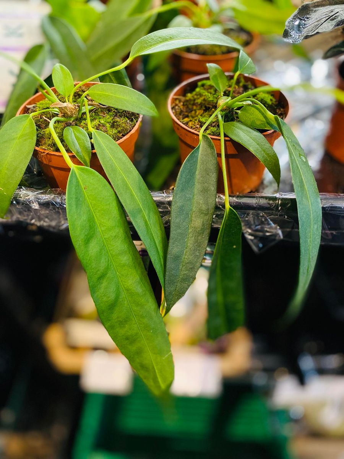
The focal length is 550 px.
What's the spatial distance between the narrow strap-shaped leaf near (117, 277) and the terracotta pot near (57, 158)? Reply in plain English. From the narrow strap-shaped leaf near (117, 277) to the terracotta pot near (57, 158) it is 93 mm.
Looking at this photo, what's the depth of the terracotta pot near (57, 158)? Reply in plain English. From where the picture was taken, the terracotta pot near (57, 158) is about 370 mm away.
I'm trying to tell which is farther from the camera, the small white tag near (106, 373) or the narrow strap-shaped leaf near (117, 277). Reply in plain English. When the small white tag near (106, 373) and the narrow strap-shaped leaf near (117, 277) are compared by camera distance, the farther is the small white tag.
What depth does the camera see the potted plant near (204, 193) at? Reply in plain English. The depth of the potted plant near (204, 193) is 347 mm.
